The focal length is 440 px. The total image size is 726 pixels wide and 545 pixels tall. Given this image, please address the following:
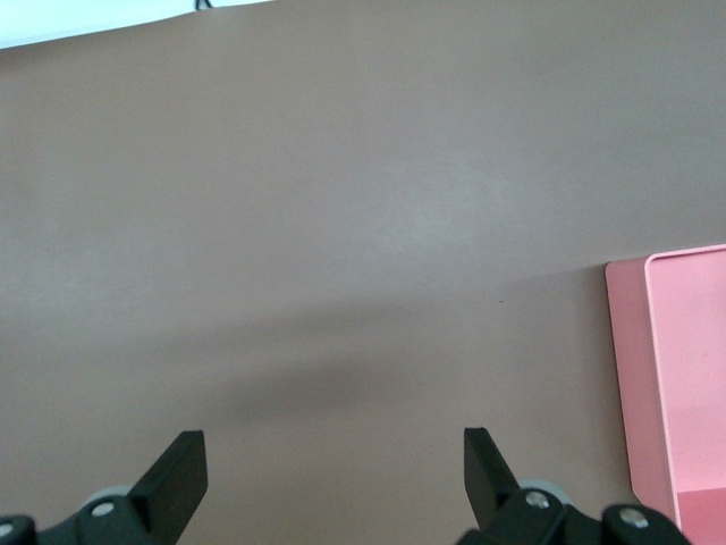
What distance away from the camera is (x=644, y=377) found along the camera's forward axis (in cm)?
48.3

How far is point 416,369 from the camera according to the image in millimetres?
563

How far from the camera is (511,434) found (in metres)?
0.561

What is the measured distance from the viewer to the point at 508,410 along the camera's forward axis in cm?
56.0

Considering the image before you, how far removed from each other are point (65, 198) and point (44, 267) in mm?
96

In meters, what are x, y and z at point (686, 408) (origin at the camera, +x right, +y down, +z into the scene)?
(0.405, 0.169, 0.549)

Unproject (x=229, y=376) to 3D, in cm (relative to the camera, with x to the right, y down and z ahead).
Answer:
(-17.8, 13.3, 57.2)

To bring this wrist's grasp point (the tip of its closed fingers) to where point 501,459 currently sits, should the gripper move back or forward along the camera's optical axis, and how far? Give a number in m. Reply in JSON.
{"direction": "back", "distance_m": 0.040}

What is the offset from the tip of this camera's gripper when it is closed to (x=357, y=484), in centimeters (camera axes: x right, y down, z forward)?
(0.1, 21.4, 40.6)

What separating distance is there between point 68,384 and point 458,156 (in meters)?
0.593

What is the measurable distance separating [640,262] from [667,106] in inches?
9.06

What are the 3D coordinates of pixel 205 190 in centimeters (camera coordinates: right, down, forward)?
(-20.7, -10.9, 56.6)

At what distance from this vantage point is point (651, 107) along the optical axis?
543 mm

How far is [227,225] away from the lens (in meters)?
0.567

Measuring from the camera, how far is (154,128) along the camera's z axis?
1.858ft

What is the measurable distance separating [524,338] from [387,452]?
0.229 m

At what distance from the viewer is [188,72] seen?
56.3 cm

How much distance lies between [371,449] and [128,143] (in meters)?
0.508

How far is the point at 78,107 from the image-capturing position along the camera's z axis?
0.569 metres

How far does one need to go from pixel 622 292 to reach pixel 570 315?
6.8 centimetres

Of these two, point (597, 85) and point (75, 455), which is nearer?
point (597, 85)

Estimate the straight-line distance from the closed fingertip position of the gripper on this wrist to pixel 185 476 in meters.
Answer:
0.054

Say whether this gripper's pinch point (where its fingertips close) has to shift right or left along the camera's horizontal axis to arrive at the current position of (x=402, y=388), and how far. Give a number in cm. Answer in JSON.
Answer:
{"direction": "right", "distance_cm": 5.8}
